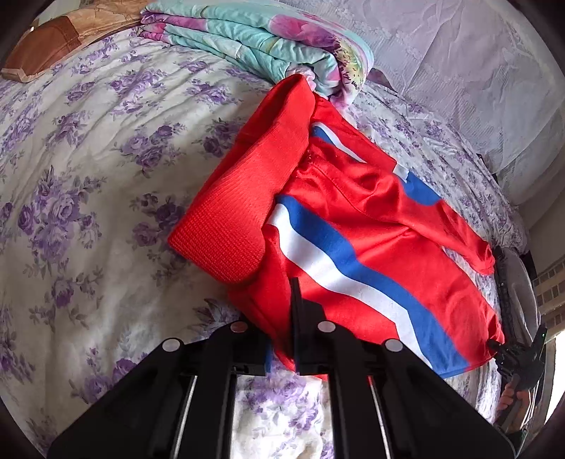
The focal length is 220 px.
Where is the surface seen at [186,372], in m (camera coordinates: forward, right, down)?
(0.061, -0.034, 0.050)

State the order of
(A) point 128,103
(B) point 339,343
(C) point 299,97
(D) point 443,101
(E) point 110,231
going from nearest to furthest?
(B) point 339,343
(E) point 110,231
(A) point 128,103
(C) point 299,97
(D) point 443,101

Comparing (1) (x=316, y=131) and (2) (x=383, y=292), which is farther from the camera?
(1) (x=316, y=131)

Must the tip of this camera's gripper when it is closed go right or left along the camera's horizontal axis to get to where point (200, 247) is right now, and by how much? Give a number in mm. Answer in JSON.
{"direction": "left", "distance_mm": 32}

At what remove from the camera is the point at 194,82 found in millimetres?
188

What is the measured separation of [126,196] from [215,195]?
0.074 metres

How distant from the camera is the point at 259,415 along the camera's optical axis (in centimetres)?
7.9

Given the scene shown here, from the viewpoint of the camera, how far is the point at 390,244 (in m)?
0.191

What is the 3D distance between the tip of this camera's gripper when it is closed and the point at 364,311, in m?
0.064

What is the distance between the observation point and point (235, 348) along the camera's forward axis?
0.070m

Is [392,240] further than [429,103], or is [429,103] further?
[429,103]

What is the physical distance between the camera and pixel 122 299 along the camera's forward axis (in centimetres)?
8.8

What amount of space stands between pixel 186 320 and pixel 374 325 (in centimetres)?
12.5

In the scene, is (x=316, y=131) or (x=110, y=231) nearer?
(x=110, y=231)

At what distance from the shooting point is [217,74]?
8.43 inches

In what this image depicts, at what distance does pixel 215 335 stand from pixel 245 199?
0.065 meters

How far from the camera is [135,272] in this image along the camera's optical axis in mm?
97

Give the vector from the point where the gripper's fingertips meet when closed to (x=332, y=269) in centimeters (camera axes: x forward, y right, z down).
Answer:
(1.0, 3.4, -1.0)

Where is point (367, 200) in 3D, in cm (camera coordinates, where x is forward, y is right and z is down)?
(19.2, 8.1, -2.9)

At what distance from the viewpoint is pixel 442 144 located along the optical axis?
18.13 inches

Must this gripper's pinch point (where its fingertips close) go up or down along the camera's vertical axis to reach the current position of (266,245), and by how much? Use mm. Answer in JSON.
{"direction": "up", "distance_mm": 28}

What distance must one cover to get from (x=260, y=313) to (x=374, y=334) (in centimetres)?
10.1

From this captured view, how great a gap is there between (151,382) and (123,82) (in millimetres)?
267

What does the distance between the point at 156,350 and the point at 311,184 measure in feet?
0.474

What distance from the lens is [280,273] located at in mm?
96

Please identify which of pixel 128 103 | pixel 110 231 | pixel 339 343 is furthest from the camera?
pixel 128 103

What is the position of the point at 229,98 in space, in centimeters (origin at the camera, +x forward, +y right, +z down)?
(19.7, -5.6, -14.3)
